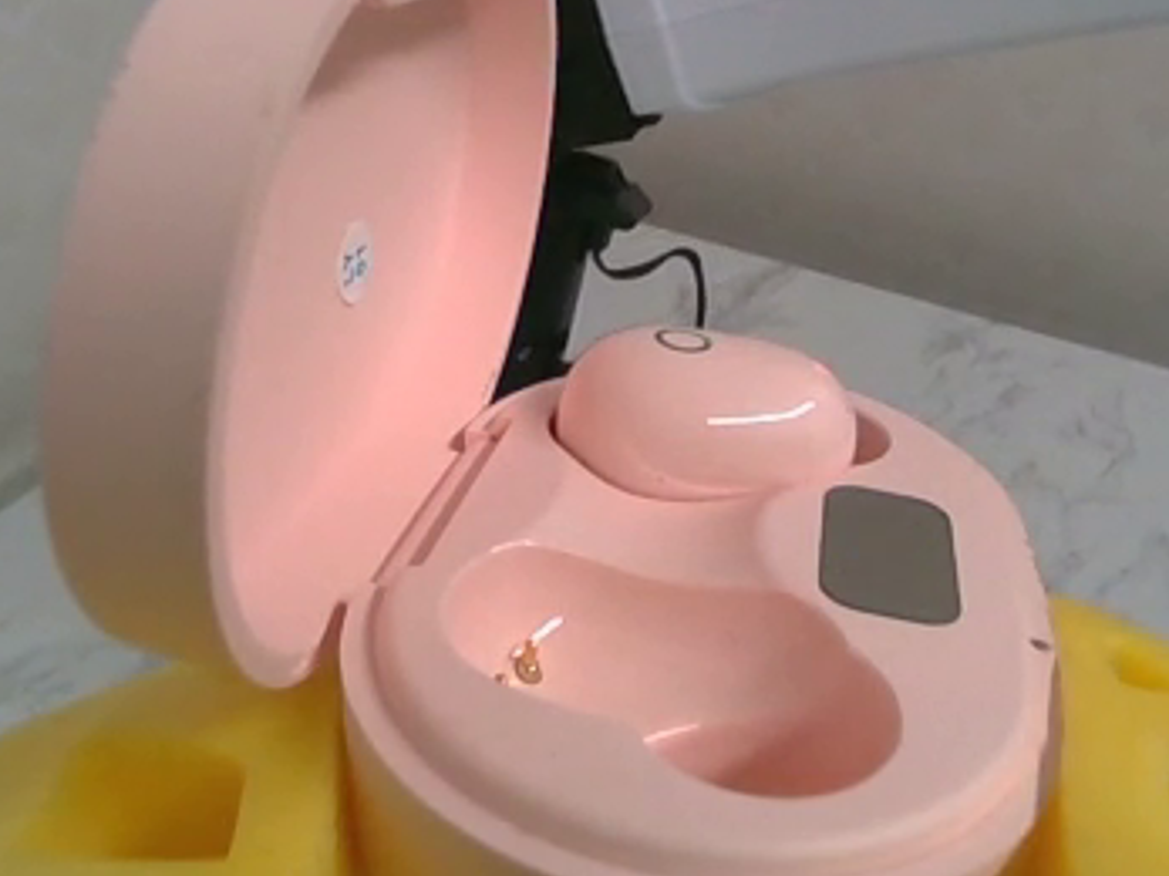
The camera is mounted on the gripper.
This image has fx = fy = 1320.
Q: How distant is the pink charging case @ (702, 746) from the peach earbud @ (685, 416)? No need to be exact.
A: Around 22 millimetres
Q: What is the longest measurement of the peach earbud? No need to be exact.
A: Around 21 millimetres
